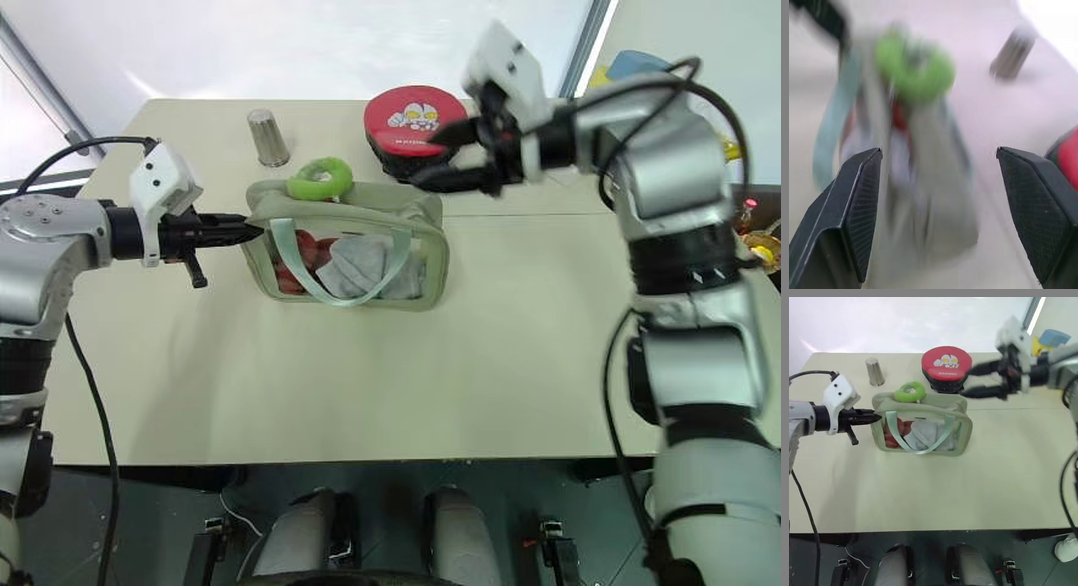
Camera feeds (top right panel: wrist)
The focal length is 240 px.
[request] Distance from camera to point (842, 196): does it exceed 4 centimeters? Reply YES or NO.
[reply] YES
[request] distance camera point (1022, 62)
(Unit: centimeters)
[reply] 49.7 centimeters
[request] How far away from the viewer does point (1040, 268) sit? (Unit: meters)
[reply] 0.071 meters
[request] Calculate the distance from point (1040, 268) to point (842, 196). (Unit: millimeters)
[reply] 61 millimeters
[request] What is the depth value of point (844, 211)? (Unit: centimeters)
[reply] 5.9 centimeters
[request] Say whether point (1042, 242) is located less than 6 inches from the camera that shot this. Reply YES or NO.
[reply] YES
